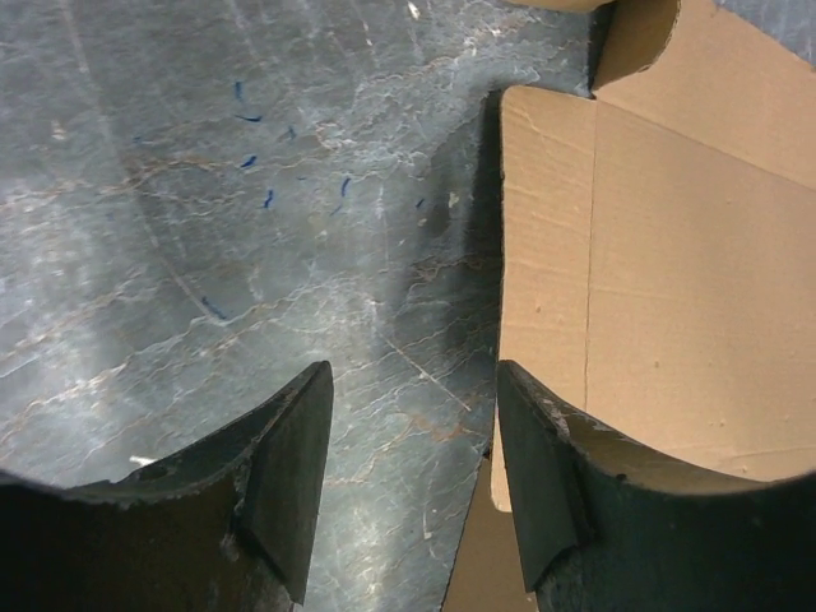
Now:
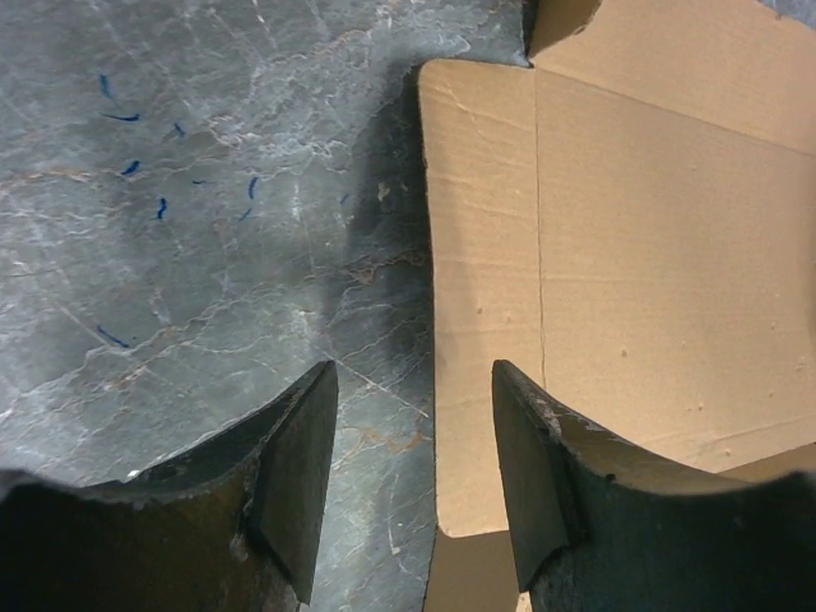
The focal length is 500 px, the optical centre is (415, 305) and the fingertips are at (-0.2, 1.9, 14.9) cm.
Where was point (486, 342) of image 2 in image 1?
[541, 339]
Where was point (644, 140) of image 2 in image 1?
[686, 172]
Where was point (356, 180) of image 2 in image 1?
[431, 187]
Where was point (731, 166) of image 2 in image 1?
[762, 202]
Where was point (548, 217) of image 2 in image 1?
[599, 233]
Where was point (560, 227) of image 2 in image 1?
[608, 243]
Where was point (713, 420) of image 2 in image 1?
[733, 437]
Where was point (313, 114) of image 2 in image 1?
[402, 126]
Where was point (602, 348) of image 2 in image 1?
[638, 357]
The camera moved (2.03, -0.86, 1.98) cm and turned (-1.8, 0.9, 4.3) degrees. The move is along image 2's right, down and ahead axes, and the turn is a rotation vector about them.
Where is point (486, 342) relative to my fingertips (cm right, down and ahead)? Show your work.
In image 1: (541, 339)
Lens distortion: small
Corrected for the turn = (541, 339) rotated by (1.8, -0.9, -4.3) degrees = (534, 314)
Parallax in x = 534 − 486 = 48 px
Pixels from centre = 534 − 415 = 119 px
Depth = (focal length × move right − pixels from centre × move ahead) / parallax = (500 × 2.03 − 119 × 1.98) / 48 = (1015 − 235.62) / 48 = 779.38 / 48 = 16.2 cm
Right of the camera = (x − centre x) × depth / focal length = (486 − 415) × 16.2 / 500 = 2.3 cm
Down from the camera = (y − centre y) × depth / focal length = (342 − 305) × 16.2 / 500 = 1.2 cm
Offset = (right, down, depth) − fingertips = (2.3, 1.2, 16.2) − (-0.2, 1.9, 14.9) = (2.5, -0.7, 1.3) cm
Between the fingers? maybe
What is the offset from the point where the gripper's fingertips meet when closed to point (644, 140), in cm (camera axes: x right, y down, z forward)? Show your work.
In image 1: (686, 172)
Lens distortion: small
Corrected for the turn = (686, 172) rotated by (1.8, -0.9, -4.3) degrees = (667, 136)
Parallax in x = 667 − 644 = 23 px
Pixels from centre = 667 − 415 = 252 px
Depth = (focal length × move right − pixels from centre × move ahead) / parallax = (500 × 2.03 − 252 × 1.98) / 23 = (1015 − 498.96) / 23 = 516.04 / 23 = 22.4 cm
Right of the camera ≈ 10.4 cm
Down from the camera ≈ -7.5 cm
Offset = (right, down, depth) − fingertips = (10.4, -7.5, 22.4) − (-0.2, 1.9, 14.9) = (10.6, -9.4, 7.5) cm
Between the fingers? no
